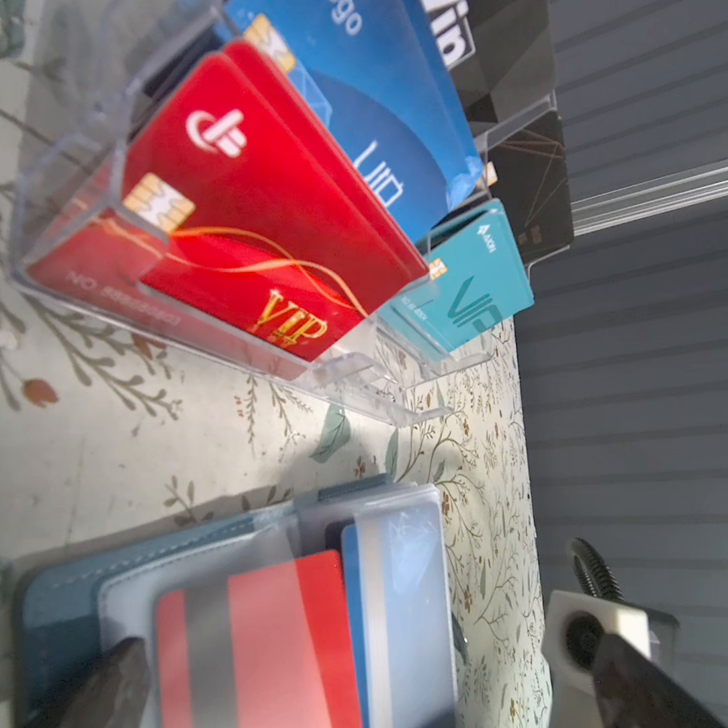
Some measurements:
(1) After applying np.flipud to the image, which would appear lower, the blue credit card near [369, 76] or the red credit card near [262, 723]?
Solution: the blue credit card
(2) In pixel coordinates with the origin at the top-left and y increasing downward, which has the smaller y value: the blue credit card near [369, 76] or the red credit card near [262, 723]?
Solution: the blue credit card
